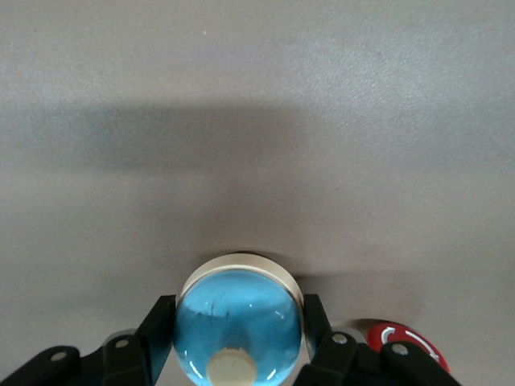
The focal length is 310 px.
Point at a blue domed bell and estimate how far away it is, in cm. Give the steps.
Location: (237, 321)
Edge pixels: (175, 319), (302, 319)
Apparent span = 302 - 175 = 127 px
Physical span ≈ 5.5 cm
Depth = focal length * physical span / apparent span = 310 * 5.5 / 127 = 13.4 cm
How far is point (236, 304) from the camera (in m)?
0.125
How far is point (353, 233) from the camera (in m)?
0.153
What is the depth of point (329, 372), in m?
0.088
